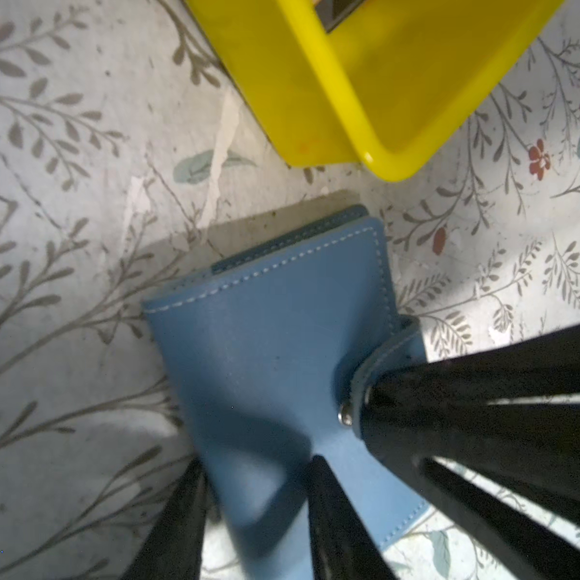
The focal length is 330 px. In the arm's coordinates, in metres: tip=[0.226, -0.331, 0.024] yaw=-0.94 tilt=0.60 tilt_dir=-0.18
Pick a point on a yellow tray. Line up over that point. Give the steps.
Yellow tray: pixel (453, 51)
Spot straight below the gripper: (254, 474)
Error right in the picture ≈ 0.048 m
Error up in the picture ≈ 0.110 m
Picture right, in the arm's axes = (cos(yaw), sin(yaw)) = (cos(-0.94), sin(-0.94)) = (0.590, -0.808)
Picture up, in the arm's axes = (-sin(yaw), cos(yaw)) = (0.808, 0.590)
Move = error right × picture right + error up × picture up = 0.048 × (0.590, -0.808) + 0.110 × (0.808, 0.590) = (0.117, 0.026) m
Goal = tip + move = (0.226, -0.331) + (0.117, 0.026) = (0.343, -0.305) m
Distance to move = √(0.117² + 0.026²) = 0.120 m
Lined up before moving (within 0.02 m)? 0.120 ≥ 0.02, so no
